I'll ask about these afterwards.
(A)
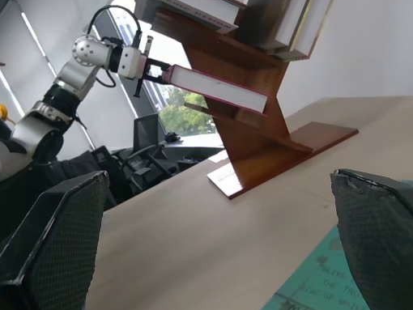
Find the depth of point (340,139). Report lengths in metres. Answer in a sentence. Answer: It's 0.598 metres away.
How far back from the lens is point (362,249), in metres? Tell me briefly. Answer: 0.085 metres from the camera.
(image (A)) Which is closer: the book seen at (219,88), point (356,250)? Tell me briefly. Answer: Going with point (356,250).
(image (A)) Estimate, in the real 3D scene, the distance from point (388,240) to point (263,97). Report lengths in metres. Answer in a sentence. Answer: My estimate is 0.455 metres.
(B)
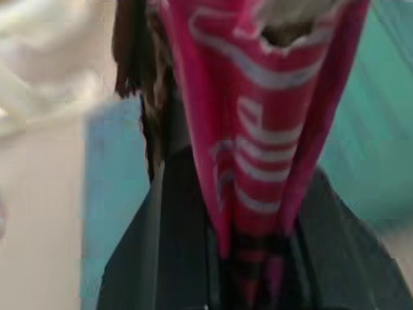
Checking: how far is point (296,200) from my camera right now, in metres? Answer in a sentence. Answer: I'd estimate 0.064 metres.
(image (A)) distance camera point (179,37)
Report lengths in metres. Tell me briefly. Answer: 0.606 metres or so.
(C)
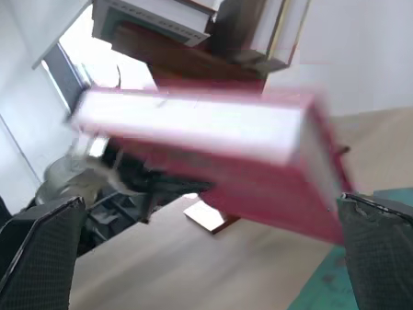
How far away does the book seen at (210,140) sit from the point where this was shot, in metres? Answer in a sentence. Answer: Its depth is about 0.177 metres.
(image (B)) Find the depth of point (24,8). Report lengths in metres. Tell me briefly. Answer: Maybe 0.378 metres.
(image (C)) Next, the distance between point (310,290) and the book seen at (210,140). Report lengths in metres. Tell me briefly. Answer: Around 0.193 metres, point to point.
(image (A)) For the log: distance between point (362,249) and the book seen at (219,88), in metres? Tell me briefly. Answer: Somewhere around 0.429 metres.
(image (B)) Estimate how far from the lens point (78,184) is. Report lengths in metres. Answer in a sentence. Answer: The depth is 0.383 metres.
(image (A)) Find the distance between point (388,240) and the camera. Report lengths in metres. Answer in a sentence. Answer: It's 0.074 metres away.
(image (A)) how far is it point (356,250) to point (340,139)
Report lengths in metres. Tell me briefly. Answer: Close to 0.553 metres.
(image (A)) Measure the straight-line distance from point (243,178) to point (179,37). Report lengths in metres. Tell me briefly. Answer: Approximately 0.300 metres.
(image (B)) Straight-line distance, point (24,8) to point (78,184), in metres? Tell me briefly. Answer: Close to 0.150 metres.
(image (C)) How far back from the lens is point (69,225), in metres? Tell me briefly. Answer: 0.086 metres.
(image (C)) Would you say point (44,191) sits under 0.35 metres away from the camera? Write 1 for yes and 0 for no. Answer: 0
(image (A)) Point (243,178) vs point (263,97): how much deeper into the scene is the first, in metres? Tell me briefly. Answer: Something like 0.116 metres.
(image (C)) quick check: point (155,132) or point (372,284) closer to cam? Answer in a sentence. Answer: The nearer one is point (372,284).
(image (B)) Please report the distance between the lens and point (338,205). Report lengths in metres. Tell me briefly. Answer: Roughly 0.071 metres from the viewpoint.
